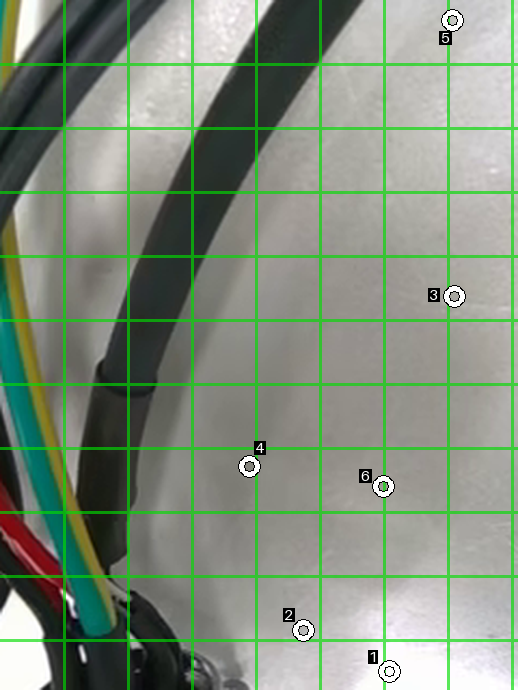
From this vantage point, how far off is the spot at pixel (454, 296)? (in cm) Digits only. 8.0
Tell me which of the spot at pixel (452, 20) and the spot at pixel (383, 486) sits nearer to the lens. spot at pixel (452, 20)
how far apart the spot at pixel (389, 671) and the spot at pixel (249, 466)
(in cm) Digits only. 3.5
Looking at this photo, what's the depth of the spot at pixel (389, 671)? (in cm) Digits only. 10.6
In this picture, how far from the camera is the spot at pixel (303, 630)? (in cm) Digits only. 10.5
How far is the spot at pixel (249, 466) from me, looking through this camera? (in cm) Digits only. 9.4
